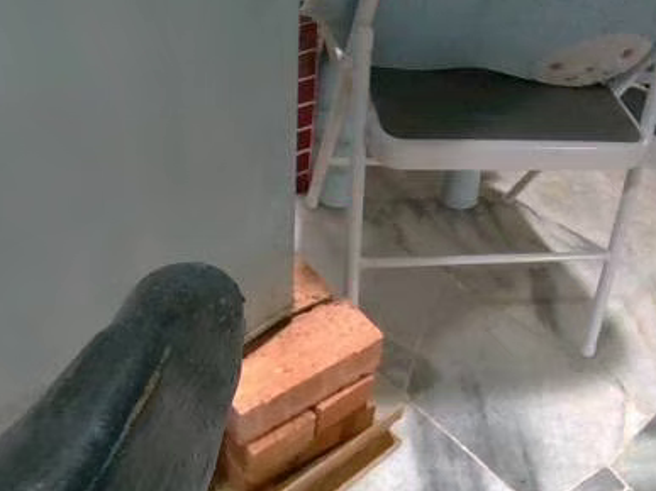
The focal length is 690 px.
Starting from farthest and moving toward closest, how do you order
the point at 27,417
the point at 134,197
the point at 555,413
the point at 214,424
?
1. the point at 555,413
2. the point at 134,197
3. the point at 214,424
4. the point at 27,417

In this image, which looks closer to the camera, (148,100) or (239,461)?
(148,100)

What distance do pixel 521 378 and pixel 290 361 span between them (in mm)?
407

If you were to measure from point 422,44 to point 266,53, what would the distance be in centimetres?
31.6

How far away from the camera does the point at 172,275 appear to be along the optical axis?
0.099 metres

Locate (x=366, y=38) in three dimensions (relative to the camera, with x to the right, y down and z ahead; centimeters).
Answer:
(4.6, -23.3, 77.3)

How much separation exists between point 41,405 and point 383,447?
2.867 feet

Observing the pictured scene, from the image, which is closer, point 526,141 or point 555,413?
point 526,141

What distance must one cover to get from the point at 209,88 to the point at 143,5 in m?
0.090

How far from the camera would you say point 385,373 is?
39.17 inches

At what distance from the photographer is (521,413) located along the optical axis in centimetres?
94.8

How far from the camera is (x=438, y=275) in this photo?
1157mm

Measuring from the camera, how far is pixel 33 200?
0.496m

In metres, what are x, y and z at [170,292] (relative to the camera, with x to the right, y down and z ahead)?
(-0.020, 0.006, 0.092)

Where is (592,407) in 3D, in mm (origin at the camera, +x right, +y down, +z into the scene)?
(394, 241, 962)

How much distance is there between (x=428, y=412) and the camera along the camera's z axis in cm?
94.6

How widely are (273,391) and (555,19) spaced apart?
21.27 inches

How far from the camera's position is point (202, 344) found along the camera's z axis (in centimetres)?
8.9

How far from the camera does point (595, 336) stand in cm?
100.7

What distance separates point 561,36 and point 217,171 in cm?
47.7

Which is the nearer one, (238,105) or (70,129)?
(70,129)

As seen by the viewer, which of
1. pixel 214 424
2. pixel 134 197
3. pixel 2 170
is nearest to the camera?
pixel 214 424

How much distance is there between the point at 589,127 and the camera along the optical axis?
33.22 inches
